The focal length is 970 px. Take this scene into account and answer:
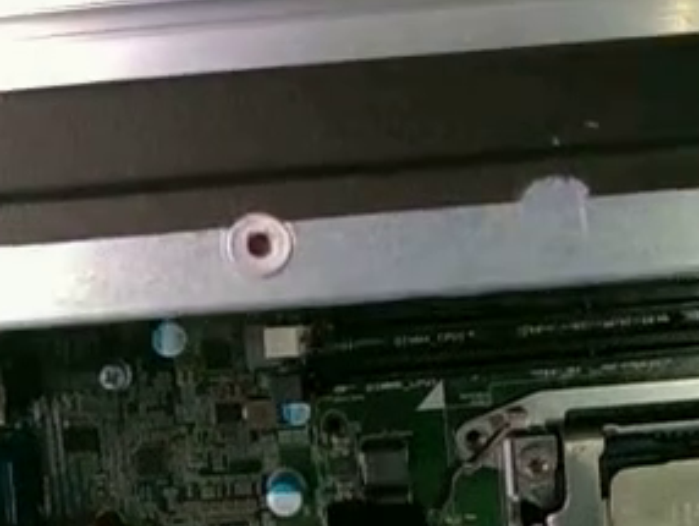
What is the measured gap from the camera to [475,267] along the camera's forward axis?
2.96 inches

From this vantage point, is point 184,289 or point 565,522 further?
point 565,522

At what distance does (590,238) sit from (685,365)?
165 mm

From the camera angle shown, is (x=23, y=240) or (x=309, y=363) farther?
(x=309, y=363)

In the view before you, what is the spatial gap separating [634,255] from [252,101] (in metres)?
0.03

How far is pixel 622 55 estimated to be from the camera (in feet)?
0.24

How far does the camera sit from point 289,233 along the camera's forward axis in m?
0.07

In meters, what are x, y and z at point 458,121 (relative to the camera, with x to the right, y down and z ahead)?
(0.008, -0.011, 0.073)

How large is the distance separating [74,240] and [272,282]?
0.02 meters

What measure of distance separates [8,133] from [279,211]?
0.02 m

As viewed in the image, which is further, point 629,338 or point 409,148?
point 629,338

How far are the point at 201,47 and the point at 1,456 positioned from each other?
10.9 centimetres

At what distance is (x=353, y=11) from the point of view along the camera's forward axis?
247 mm

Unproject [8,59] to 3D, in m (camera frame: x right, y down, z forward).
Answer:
(-0.088, -0.052, 0.243)

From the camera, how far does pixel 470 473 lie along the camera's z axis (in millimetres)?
229

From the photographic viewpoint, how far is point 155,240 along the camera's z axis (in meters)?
0.07

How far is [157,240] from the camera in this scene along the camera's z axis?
0.07m

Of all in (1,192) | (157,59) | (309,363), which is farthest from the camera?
(157,59)

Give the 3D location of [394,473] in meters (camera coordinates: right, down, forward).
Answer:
(0.010, 0.046, 0.222)

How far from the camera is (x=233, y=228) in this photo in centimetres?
7.4

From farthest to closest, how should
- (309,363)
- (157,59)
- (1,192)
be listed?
1. (157,59)
2. (309,363)
3. (1,192)

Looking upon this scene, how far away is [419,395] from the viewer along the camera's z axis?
228 mm

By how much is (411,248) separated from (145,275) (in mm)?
21
